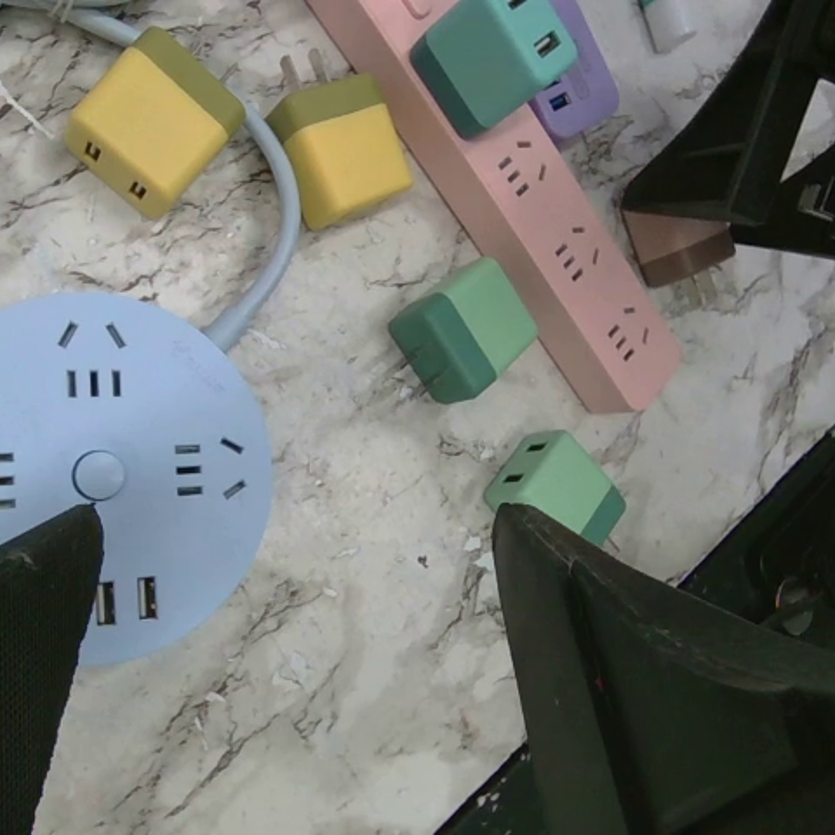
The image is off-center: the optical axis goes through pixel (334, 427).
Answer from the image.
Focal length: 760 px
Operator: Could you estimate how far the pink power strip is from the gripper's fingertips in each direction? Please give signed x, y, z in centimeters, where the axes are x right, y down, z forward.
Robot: (7.6, -11.3, 14.8)
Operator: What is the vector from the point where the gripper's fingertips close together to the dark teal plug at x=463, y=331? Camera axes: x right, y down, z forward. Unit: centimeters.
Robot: (5.6, -5.4, 13.3)
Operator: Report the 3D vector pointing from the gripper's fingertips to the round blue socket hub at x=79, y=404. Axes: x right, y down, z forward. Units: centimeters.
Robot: (-6.6, -2.5, 6.7)
